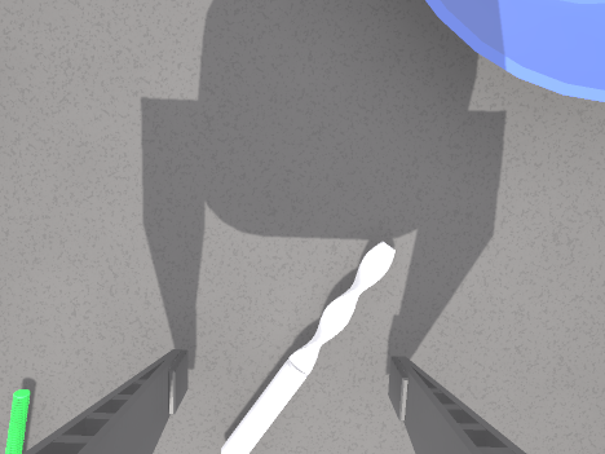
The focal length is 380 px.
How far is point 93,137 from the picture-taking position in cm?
12.6

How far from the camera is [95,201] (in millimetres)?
128

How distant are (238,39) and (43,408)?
0.146m

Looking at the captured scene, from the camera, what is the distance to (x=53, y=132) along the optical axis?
125mm

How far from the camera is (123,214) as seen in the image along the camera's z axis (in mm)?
129

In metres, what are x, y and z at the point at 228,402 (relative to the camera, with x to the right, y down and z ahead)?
(-0.027, 0.064, 0.137)

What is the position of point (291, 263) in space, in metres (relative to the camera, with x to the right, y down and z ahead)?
(-0.004, 0.013, 0.132)

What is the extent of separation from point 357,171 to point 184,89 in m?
0.063

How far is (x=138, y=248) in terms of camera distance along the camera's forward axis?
13.0cm

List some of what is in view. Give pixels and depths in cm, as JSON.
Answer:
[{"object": "bolt", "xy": [17, 426], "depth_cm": 13.0}]

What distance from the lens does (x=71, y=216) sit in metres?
0.129

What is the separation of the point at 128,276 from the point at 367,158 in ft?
0.299

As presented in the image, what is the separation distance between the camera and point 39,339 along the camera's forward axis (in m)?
0.133

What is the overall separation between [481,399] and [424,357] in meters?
0.027

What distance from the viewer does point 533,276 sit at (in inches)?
5.29
